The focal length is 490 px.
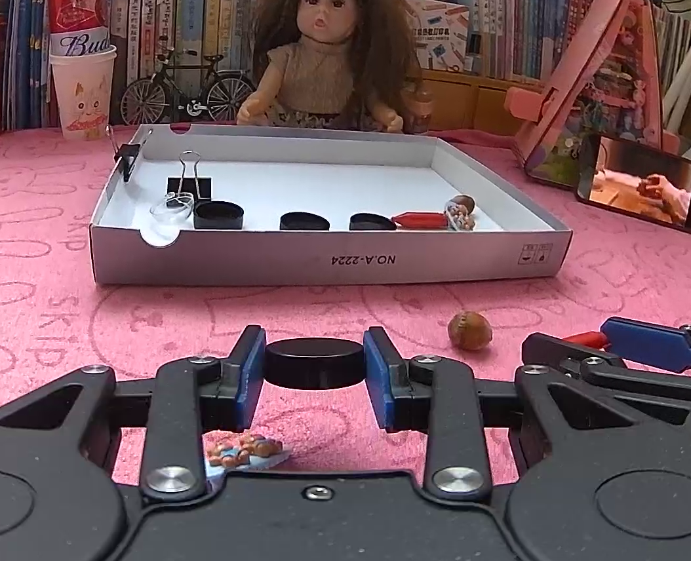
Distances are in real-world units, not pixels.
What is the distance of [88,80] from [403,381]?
0.48 metres

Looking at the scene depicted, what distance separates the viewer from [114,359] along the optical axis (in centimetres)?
20.0

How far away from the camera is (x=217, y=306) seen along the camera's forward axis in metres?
0.25

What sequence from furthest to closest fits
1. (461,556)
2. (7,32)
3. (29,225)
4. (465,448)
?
(7,32) → (29,225) → (465,448) → (461,556)

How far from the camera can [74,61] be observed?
0.41 metres

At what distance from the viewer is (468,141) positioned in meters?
0.65

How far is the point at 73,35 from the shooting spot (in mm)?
397

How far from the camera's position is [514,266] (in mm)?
310

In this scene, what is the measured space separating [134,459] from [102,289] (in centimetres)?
11.7

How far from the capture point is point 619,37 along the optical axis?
438 mm

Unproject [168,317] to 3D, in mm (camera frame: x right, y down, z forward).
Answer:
(-87, 20, 232)

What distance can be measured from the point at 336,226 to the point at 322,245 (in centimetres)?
9.2

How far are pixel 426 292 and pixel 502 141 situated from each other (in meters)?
0.44

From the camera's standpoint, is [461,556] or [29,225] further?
[29,225]

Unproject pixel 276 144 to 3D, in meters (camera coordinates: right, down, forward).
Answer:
(-0.065, -0.130, 0.454)

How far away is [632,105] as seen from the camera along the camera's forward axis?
0.48 meters

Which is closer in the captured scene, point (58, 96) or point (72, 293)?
point (72, 293)

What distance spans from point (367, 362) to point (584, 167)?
457 mm

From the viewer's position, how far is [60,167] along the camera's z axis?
15.28 inches

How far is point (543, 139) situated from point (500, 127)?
7.07 inches

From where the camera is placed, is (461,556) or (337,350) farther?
(337,350)

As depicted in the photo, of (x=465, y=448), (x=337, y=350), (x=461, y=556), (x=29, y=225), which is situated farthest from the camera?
(x=29, y=225)

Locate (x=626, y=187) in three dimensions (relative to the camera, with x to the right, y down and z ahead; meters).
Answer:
(0.315, -0.094, 0.475)
